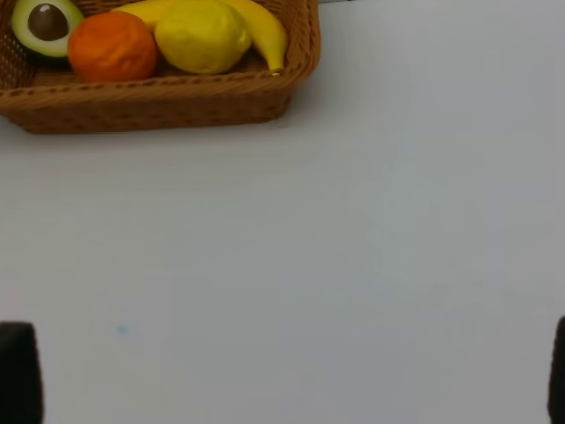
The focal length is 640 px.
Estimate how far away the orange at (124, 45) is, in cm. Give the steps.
Real size: about 7.2 cm
Edges: (68, 48), (155, 44)
Size in pixels = sqrt((155 - 68)^2 + (48 - 44)^2) = 87 px
Distance = focal length * real size / size in pixels = 640 * 7.2 / 87 = 53.0 cm
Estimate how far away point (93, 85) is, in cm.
50.3
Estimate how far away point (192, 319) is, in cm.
43.0
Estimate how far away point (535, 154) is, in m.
0.50
